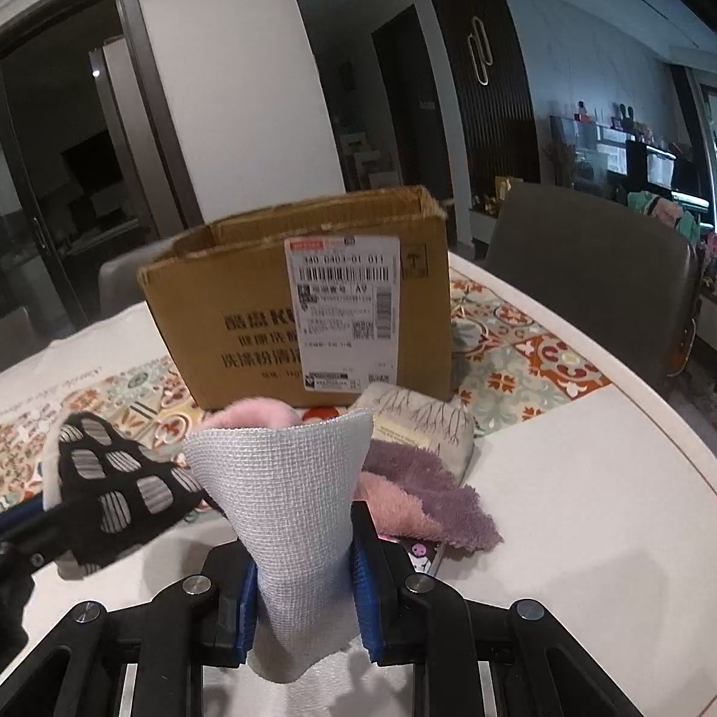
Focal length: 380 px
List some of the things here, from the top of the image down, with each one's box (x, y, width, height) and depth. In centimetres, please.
1. brown cardboard box: [139, 187, 313, 222], 26.0 cm
2. grey chair: [98, 236, 77, 82], 70.6 cm
3. purple pink fuzzy cloth: [356, 439, 146, 112], 19.3 cm

